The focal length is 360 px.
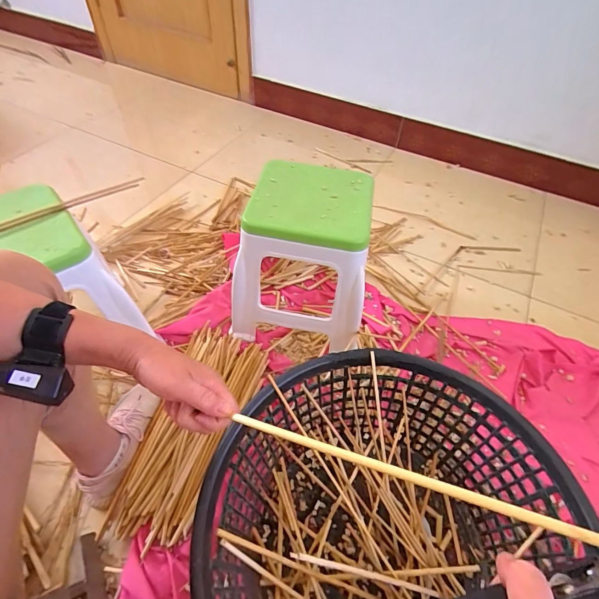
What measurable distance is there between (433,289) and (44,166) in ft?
4.942

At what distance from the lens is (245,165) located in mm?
1351

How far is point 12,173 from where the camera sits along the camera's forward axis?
1373 mm

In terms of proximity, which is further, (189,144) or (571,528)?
(189,144)

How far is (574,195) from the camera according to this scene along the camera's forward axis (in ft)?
4.397

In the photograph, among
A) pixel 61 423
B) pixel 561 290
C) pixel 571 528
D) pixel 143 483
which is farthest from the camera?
pixel 561 290

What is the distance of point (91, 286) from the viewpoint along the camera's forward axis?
63.5 cm

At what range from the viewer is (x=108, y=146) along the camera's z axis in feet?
4.742

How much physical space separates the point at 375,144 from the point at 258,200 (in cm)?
103.3

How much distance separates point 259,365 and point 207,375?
468 mm

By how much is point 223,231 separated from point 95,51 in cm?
183.3

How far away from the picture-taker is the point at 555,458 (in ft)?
1.653

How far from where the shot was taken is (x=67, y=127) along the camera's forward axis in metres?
1.450

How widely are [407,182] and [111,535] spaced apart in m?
1.332

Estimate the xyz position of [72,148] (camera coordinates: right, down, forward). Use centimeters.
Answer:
(-90.2, -60.2, 142.3)

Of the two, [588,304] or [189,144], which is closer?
[588,304]

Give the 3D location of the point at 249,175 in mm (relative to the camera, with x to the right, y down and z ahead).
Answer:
(-184, -455, 1308)

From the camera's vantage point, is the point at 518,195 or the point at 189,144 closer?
the point at 518,195

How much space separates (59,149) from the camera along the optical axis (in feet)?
4.652

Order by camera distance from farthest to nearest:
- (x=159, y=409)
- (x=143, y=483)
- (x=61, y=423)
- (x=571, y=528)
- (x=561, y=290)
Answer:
(x=561, y=290), (x=159, y=409), (x=143, y=483), (x=61, y=423), (x=571, y=528)

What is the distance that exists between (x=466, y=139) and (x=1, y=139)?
1841 mm

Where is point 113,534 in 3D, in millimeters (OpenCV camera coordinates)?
(-318, 403, 612)

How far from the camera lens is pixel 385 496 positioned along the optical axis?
58.4cm
